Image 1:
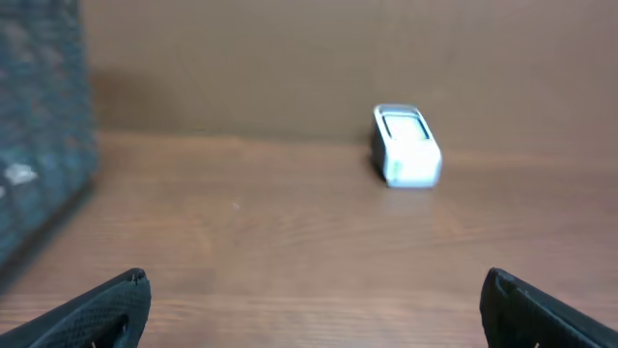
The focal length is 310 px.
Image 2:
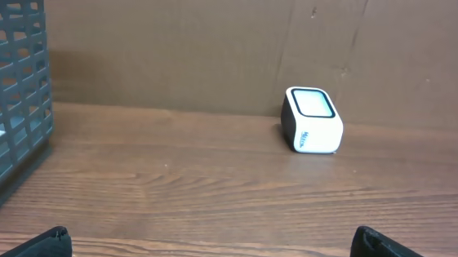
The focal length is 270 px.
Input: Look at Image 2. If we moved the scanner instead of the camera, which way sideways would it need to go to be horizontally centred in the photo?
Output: left
